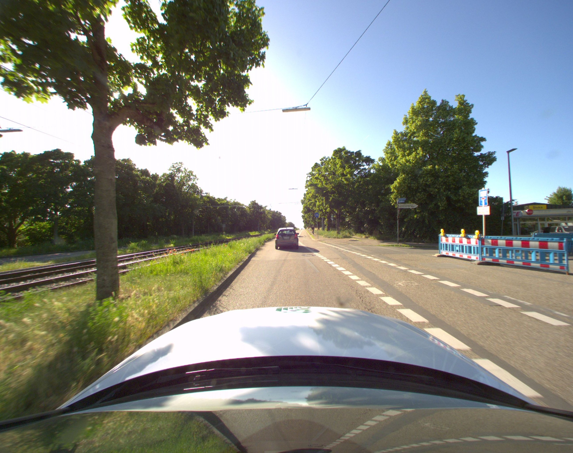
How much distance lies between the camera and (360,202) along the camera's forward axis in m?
32.8

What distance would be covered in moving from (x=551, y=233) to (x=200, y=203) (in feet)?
151

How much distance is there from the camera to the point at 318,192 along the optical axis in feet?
77.9

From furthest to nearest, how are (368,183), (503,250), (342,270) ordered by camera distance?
(368,183), (503,250), (342,270)

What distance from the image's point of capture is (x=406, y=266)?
7864mm

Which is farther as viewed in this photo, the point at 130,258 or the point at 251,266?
the point at 130,258

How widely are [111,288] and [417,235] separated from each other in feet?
67.8

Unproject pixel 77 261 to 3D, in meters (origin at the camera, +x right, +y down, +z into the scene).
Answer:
(-11.20, 1.89, 11.24)

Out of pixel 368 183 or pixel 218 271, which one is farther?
pixel 368 183

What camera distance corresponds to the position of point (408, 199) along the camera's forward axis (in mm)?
18495

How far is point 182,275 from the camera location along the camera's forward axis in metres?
6.18

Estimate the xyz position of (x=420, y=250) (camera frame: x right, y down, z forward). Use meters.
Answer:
(7.72, 1.51, 12.72)

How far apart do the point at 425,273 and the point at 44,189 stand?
35426 mm

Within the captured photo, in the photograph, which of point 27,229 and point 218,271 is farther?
point 27,229

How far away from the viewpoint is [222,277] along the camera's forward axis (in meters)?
5.85

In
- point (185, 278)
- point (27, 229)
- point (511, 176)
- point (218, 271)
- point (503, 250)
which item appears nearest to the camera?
point (185, 278)

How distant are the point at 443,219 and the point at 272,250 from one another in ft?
46.5

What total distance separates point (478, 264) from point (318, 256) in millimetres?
6283

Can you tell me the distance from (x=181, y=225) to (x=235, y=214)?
3033 centimetres

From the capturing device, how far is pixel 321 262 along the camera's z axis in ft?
29.1

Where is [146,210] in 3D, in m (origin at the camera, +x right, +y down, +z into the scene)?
(-20.70, -2.03, 30.76)

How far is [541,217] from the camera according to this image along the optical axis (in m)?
25.4

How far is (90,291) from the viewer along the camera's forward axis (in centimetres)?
493
